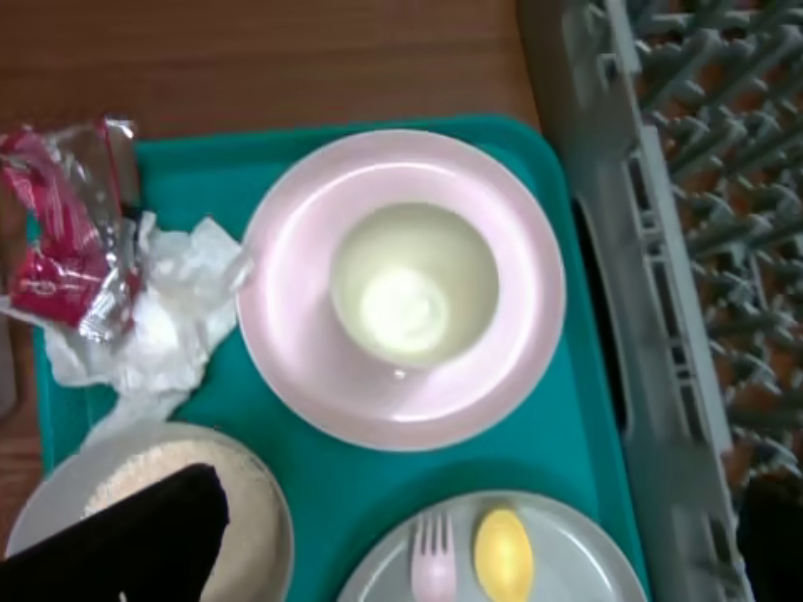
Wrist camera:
Relative to my fingertips, how far to the side is the small white cup seen at (412, 283) in inches? Use signs: + is right.
Answer:
-1.7
Is 6 in more than the distance from the fingertips to the red-and-silver wrapper seen at (66, 224)?
Answer:
nope
The white-pink plate seen at (514, 335): still ahead of the fingertips after they advance 10 in in the direction they face?
Answer:
nope
Lateral offset, tool tip to the white-pink plate seen at (514, 335) in inches? Count right as positive.
Answer:
0.7
